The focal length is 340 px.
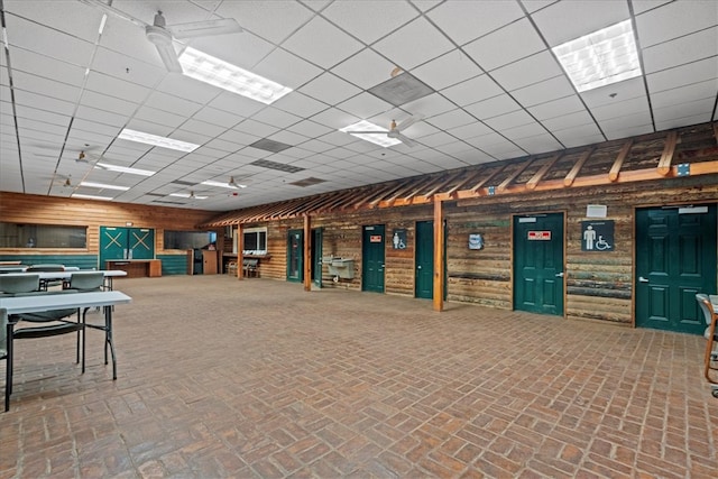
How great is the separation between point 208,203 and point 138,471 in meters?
13.6

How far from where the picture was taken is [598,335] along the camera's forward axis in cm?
523

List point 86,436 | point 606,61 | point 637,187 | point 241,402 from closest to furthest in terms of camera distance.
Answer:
point 86,436 → point 241,402 → point 606,61 → point 637,187

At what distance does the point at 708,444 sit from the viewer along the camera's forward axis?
2.35 meters

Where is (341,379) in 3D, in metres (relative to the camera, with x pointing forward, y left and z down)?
(3.44, 0.18, 1.42)

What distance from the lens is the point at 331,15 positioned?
108 inches

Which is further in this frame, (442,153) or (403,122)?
(442,153)

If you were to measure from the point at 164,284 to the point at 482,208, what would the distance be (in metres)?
10.8

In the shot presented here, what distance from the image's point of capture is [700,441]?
7.84ft

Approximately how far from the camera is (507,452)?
2.25 meters

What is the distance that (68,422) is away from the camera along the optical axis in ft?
8.44

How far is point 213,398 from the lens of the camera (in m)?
2.99

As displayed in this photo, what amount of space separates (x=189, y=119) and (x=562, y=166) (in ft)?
20.8

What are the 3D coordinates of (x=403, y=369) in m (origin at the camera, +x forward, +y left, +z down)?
(3.73, -0.49, 1.43)

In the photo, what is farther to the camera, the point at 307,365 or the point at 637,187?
the point at 637,187

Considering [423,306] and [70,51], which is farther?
[423,306]

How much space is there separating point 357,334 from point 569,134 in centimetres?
469

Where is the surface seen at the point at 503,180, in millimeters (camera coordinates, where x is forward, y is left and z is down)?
(6723, -2853, -1177)

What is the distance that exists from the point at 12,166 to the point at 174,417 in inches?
353

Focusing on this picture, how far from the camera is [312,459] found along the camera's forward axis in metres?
2.15

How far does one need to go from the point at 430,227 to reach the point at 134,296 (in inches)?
316

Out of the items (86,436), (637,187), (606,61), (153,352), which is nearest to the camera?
(86,436)

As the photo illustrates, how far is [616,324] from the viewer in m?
5.88
